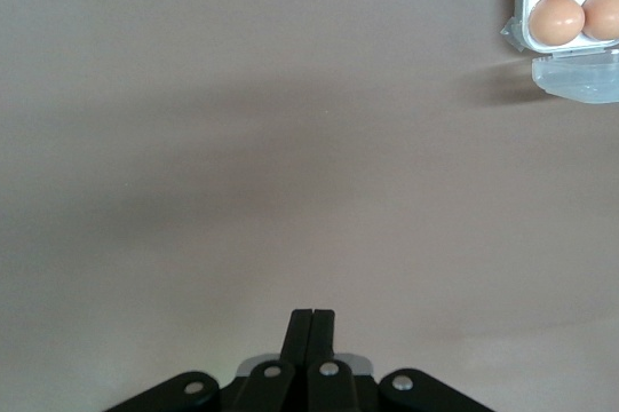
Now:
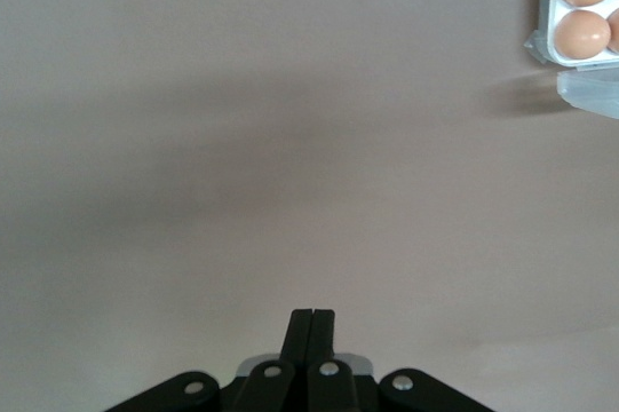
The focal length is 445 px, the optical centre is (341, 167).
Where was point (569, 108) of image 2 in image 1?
[546, 95]
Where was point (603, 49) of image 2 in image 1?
[578, 35]
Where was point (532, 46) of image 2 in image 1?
[509, 33]
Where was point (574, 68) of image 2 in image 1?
[550, 54]
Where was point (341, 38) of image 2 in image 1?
[314, 26]
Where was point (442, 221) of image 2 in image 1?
[422, 212]
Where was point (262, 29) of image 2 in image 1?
[234, 17]
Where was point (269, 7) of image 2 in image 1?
out of view
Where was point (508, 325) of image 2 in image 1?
[492, 318]
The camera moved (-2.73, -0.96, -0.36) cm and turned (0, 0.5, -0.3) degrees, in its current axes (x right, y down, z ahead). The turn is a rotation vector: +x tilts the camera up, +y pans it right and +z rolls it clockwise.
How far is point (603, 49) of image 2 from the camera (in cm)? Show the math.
Match in image 1: (578, 35)
Lens distortion: small
With the camera's turn undone = (578, 35) rotated by (0, -0.5, 0.3) degrees = (574, 37)
Shift in x = 574 - 603 = -29 px
Pixels from centre = 574 - 341 = 233 px
Depth = (focal length * move right - pixels from centre * move ahead) / shift = (445 * (-2.73) - 233 * (-0.36)) / (-29) = (-1214.85 - (-83.88)) / (-29) = -1130.97 / (-29) = 39.0 cm
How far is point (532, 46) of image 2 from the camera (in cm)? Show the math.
Match in image 1: (509, 33)
Lens distortion: small
With the camera's turn undone = (509, 33) rotated by (0, -0.5, 0.3) degrees = (505, 34)
Shift in x = 505 - 532 = -27 px
Pixels from centre = 505 - 341 = 164 px
Depth = (focal length * move right - pixels from centre * move ahead) / shift = (445 * (-2.73) - 164 * (-0.36)) / (-27) = (-1214.85 - (-59.04)) / (-27) = -1155.81 / (-27) = 42.8 cm
